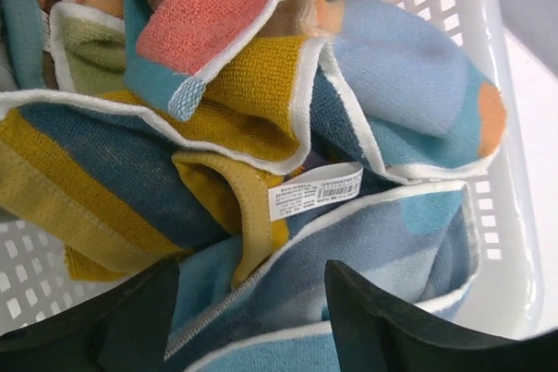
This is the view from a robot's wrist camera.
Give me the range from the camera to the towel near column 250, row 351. 15 centimetres
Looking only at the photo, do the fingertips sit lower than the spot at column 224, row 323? No
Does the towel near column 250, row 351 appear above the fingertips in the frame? No
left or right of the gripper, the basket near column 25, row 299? Left
